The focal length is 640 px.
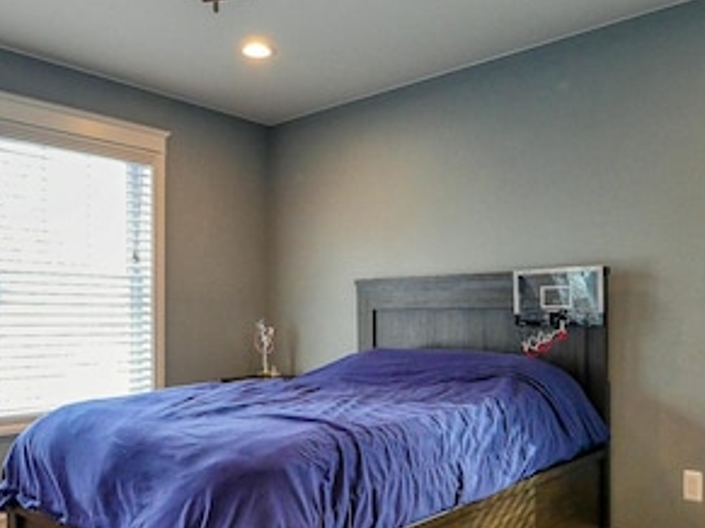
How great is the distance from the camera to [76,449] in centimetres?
202

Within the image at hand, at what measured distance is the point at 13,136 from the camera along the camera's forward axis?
137 inches

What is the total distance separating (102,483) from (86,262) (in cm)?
215

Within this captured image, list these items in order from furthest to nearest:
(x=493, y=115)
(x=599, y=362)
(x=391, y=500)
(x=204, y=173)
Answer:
(x=204, y=173) > (x=493, y=115) > (x=599, y=362) > (x=391, y=500)

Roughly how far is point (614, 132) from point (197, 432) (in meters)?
2.37

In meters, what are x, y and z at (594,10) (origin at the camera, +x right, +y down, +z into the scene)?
(1.09, -1.12, 3.05)

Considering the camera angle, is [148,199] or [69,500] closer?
[69,500]

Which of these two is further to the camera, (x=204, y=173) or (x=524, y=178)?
(x=204, y=173)

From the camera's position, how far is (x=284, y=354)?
4.52 m

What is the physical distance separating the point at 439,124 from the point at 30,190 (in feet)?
7.47

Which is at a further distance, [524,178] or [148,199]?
[148,199]

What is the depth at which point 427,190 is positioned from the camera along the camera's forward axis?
3.80 metres

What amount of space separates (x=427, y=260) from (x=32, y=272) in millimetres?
2180

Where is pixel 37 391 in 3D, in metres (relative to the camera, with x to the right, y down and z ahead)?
(-1.72, 0.71, 3.46)

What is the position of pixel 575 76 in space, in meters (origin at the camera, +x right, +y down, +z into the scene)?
(1.09, -0.89, 3.26)

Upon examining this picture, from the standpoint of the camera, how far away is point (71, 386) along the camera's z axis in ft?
11.8

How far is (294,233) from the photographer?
14.9 feet

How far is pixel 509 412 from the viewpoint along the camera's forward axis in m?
2.42

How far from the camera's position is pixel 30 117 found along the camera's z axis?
3.52 m

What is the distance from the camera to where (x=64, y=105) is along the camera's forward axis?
367 centimetres

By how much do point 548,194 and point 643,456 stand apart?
134 cm

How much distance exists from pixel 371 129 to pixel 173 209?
1.34 m

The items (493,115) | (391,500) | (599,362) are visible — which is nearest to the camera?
(391,500)
